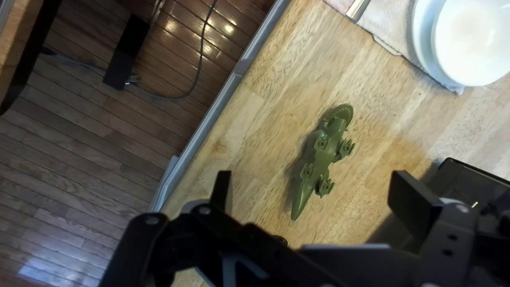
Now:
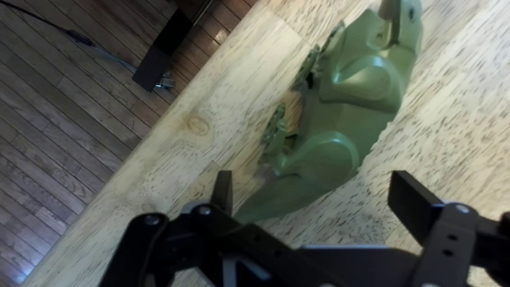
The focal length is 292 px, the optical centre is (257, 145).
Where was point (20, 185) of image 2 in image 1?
[13, 194]
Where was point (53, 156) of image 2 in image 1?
[38, 162]
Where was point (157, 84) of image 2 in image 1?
[126, 82]
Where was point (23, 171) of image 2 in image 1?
[12, 181]
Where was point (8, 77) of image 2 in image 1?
out of view
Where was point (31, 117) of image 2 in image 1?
[7, 130]
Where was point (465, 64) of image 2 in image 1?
[342, 98]
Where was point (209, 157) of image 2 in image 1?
[229, 162]
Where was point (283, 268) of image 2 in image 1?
on the gripper
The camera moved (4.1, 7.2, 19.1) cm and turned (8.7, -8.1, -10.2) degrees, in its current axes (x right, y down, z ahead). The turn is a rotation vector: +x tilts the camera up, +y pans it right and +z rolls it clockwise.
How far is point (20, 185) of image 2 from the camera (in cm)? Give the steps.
Match in image 1: (13, 194)
Lens distortion: small
Without the rotation = (13, 194) rotated by (-8.7, 8.1, 10.2) degrees = (63, 196)
Parallax in x = 63 - 20 = 43 px
Pixels from centre = 63 - 257 = -194 px
Depth = (focal length * move right - pixels from centre * move ahead) / parallax = (292 * 4.1 - (-194) * 19.1) / 43 = (1197.2 - (-3705.4)) / 43 = 4902.6 / 43 = 114.0 cm
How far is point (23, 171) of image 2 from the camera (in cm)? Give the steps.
Match in image 1: (12, 181)
Lens distortion: small
Without the rotation = (12, 181) rotated by (-8.7, 8.1, 10.2) degrees = (66, 184)
Parallax in x = 66 - 23 = 43 px
Pixels from centre = 66 - 257 = -191 px
Depth = (focal length * move right - pixels from centre * move ahead) / parallax = (292 * 4.1 - (-191) * 19.1) / 43 = (1197.2 - (-3648.1)) / 43 = 4845.3 / 43 = 112.7 cm
